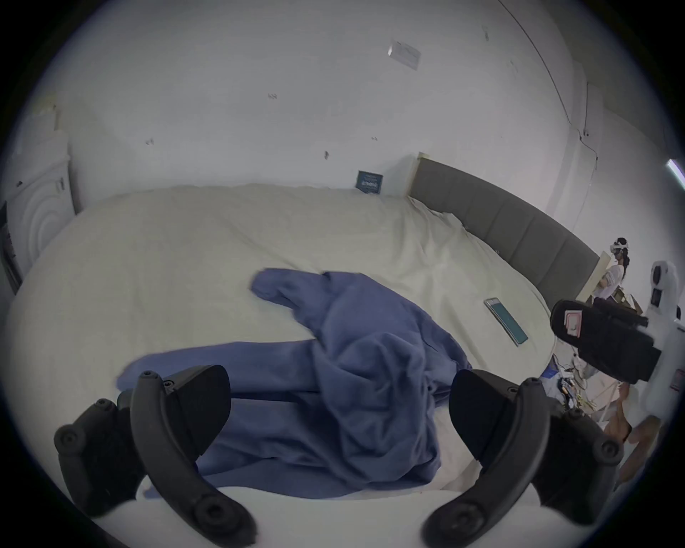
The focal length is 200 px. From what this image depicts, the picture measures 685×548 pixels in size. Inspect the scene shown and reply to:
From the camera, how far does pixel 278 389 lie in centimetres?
21.5

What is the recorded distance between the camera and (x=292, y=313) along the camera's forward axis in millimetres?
325

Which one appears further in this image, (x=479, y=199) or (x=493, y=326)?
(x=479, y=199)

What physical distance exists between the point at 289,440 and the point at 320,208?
0.711m

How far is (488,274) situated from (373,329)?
0.546 m

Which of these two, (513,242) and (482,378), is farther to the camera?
(513,242)

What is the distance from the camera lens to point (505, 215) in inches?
26.20

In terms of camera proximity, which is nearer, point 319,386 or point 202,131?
point 319,386

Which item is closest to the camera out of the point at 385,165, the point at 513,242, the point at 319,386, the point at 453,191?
the point at 319,386

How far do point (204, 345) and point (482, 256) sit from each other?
0.886 meters

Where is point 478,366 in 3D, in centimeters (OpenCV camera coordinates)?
(26.0, 17.6, 30.5)

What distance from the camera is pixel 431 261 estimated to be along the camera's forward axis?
574mm

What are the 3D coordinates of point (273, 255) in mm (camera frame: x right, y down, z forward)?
(-155, -43, 430)

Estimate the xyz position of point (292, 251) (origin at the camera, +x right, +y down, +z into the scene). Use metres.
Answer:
(-0.117, -0.053, 0.457)

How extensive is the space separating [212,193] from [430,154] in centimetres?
138.5

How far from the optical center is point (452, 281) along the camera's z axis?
522 millimetres

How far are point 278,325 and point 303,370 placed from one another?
91 mm

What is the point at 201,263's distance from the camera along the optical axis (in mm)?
356

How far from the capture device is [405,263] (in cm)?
52.9

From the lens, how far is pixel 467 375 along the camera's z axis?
0.068 meters

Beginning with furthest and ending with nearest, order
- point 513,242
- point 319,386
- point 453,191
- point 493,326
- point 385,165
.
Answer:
point 385,165 → point 453,191 → point 513,242 → point 493,326 → point 319,386

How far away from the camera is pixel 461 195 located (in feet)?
2.849

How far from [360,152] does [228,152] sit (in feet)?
2.426
